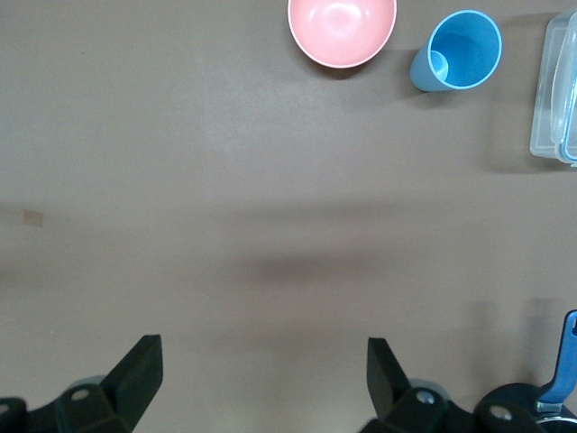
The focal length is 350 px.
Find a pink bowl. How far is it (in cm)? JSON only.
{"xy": [341, 33], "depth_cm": 47.4}
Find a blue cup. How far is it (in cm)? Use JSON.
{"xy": [460, 56], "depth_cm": 45.8}
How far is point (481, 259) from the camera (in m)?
0.553
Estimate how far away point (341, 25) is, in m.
0.472
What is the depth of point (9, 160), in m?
0.524
